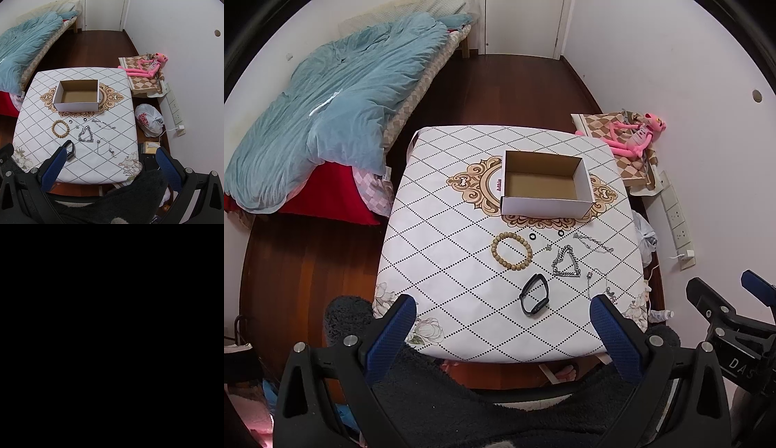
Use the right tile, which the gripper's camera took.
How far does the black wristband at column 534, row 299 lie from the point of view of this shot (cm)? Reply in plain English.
Maybe 37.4 centimeters.
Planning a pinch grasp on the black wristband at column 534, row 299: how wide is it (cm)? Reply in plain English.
Somewhere near 6.3 centimeters.
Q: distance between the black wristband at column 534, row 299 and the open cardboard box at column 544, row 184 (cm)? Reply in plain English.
~25.9 centimeters
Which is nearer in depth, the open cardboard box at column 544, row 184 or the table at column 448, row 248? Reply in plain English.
Going with the table.
